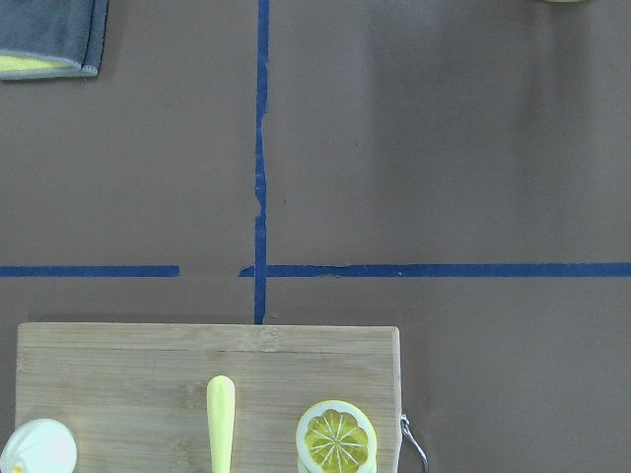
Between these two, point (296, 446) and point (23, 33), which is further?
point (23, 33)

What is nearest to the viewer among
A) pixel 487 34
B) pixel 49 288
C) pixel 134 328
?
pixel 487 34

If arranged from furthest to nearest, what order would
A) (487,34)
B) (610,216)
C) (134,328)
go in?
(134,328) → (487,34) → (610,216)

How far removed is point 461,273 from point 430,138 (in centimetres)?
10.8

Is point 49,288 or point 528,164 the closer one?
point 528,164

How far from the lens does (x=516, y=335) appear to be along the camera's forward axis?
0.34 metres

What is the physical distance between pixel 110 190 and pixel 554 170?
1.215ft

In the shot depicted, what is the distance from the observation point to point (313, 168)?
375mm

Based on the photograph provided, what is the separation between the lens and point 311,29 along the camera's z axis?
383 millimetres

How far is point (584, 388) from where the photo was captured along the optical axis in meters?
0.33

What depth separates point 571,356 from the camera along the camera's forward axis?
0.33 m

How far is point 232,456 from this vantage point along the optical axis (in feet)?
1.17

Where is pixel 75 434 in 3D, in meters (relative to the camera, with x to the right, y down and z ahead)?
(-0.204, 0.170, 0.385)

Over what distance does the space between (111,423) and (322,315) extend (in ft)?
0.65

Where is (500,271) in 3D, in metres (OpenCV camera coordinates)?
(0.139, 0.028, 0.342)

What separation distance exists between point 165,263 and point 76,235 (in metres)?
0.09

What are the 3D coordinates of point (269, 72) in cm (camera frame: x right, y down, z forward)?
(-3.9, -13.8, 38.7)

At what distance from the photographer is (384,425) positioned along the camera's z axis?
0.34 m

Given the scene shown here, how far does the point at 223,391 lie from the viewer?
1.154 feet

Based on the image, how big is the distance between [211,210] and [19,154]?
20.6cm

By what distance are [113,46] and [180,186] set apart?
0.15 meters

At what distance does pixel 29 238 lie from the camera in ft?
1.39
